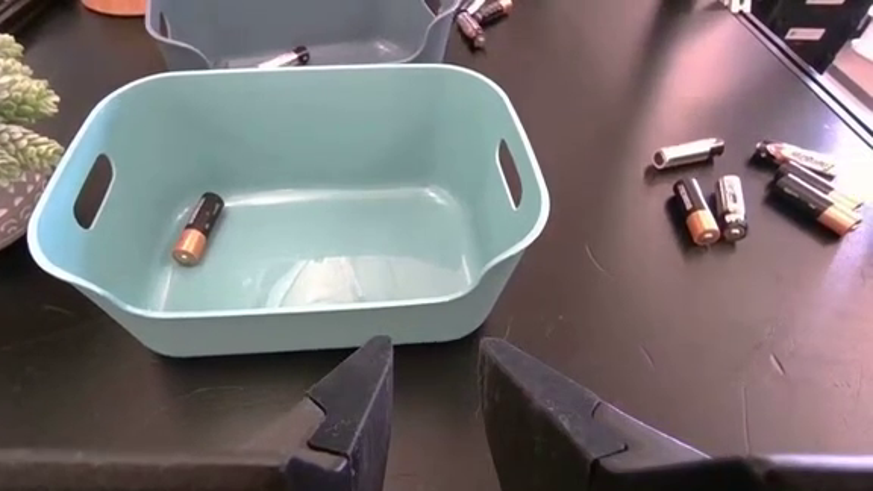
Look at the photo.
* **the lighter teal tray width across:** 198 mm.
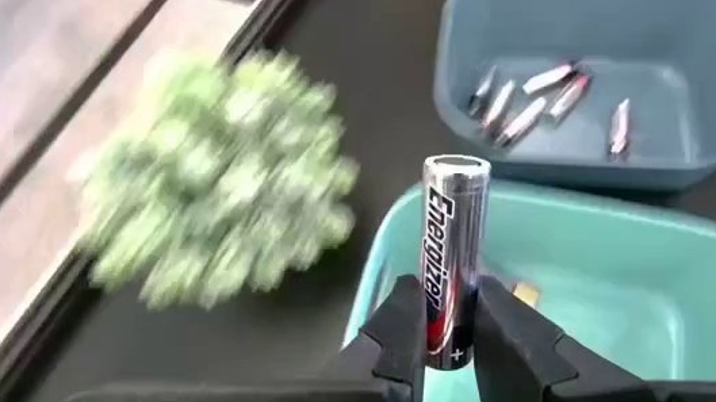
* **the silver battery width across:** 12 mm.
